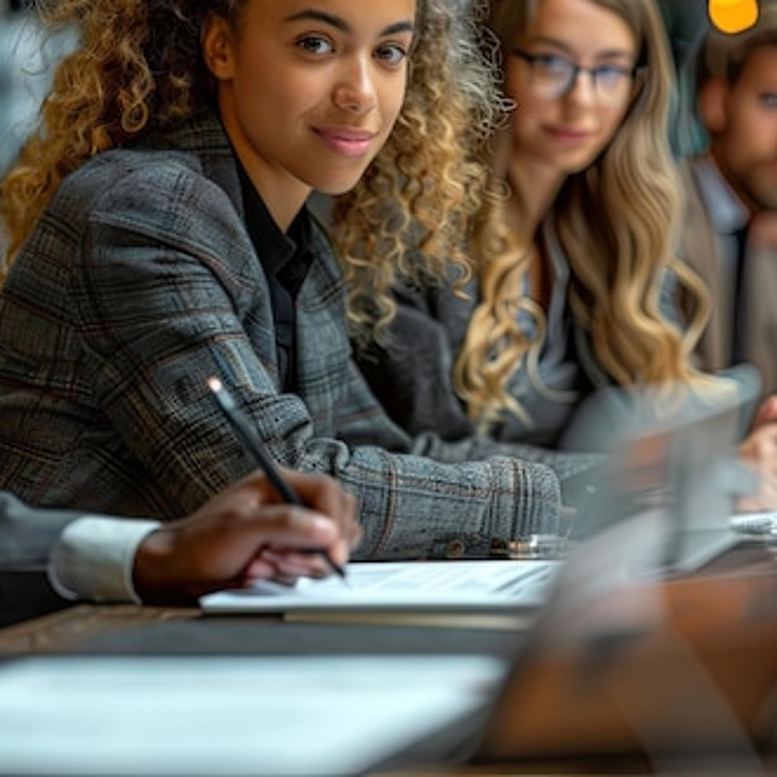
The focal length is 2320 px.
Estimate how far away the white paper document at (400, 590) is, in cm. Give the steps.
Endpoints: (202, 599), (546, 597)
Real span ≈ 24.6 cm
Span in the image = √((546 - 202)² + (599 - 597)²) = 344 px
Distance = focal length × real span / span in the image = 2320 × 24.6 / 344 = 165.9 cm
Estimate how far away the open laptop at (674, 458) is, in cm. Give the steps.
Endpoints: (675, 385), (675, 571)
Real span ≈ 10.9 cm
Span in the image = 571 - 385 = 186 px
Distance = focal length × real span / span in the image = 2320 × 10.9 / 186 = 136.0 cm
